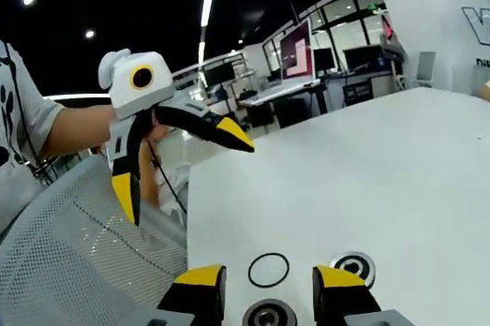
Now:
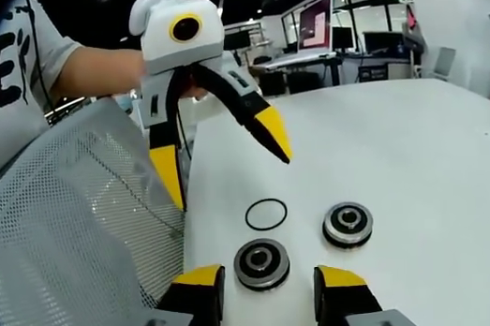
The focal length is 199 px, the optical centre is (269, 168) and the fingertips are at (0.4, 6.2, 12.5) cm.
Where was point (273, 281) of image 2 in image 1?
out of view
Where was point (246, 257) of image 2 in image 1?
[254, 318]
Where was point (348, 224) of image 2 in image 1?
[352, 272]
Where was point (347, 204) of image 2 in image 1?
[348, 255]
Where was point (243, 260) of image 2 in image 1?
[251, 322]
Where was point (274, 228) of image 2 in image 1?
[277, 284]
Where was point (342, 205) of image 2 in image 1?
[343, 256]
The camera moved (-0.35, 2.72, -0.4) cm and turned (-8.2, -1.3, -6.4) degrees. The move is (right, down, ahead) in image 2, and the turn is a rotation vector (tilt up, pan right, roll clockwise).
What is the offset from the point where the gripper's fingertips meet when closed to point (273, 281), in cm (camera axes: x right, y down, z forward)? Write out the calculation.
Same point in image 1: out of view, so can't triangulate
Estimated depth ≈ 12.3 cm
Right of the camera ≈ 0.2 cm
Down from the camera ≈ 7.9 cm
Offset = (right, down, depth) − fingertips = (0.2, 7.9, 12.3) − (0.4, 6.2, 12.5) = (-0.2, 1.7, -0.2) cm
Would closing now pinch that exact spot? maybe
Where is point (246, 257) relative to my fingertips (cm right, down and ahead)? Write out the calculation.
Same point in image 1: (254, 318)
Lens distortion: too large to triangulate
Estimated depth ≈ 14.0 cm
Right of the camera ≈ -1.7 cm
Down from the camera ≈ 6.7 cm
Offset = (right, down, depth) − fingertips = (-1.7, 6.7, 14.0) − (0.4, 6.2, 12.5) = (-2.1, 0.5, 1.5) cm
Would closing now pinch that exact spot? maybe
